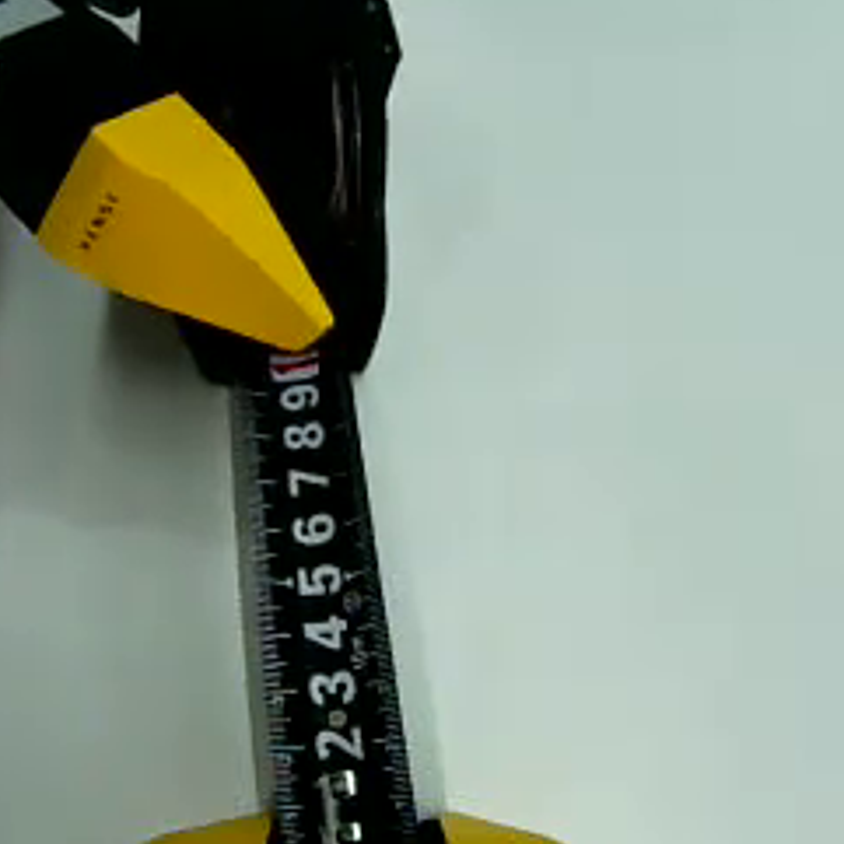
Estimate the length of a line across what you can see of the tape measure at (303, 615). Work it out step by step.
Actual span ≈ 2.1 cm
Endpoints: (253, 623), (381, 604)
Span in the image = √((381 - 253)² + (623 - 604)²) = 129 px
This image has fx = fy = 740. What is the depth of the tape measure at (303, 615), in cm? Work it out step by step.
Depth = focal length · actual span / span in the image = 740 · 2.1 / 129 = 12.0 cm
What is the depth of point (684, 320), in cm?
17.5
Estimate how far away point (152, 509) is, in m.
0.154
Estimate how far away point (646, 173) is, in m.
0.198
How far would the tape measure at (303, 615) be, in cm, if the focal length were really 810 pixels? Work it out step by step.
Depth = focal length · actual span / span in the image = 810 · 2.1 / 129 = 13.2 cm
